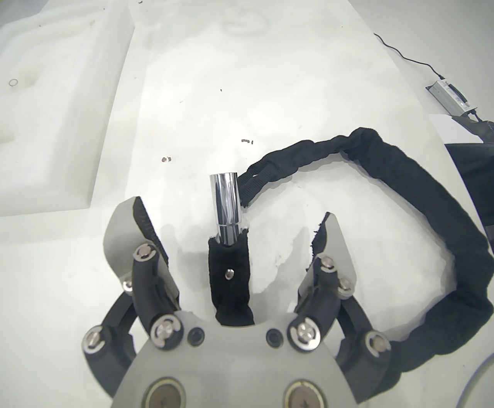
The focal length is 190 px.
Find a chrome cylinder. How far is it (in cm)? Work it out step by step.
Location: (224, 183)
Edge pixels: (223, 173), (231, 245)
Size in the image = √((231 - 223)² + (245 - 173)²) = 72 px
Real size ≈ 4.7 cm
Distance from the camera = focal length × real size / size in the image = 190 × 4.7 / 72 = 12.4 cm
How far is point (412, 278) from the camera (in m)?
0.133
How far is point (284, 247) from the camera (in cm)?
14.5
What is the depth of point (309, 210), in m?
0.155
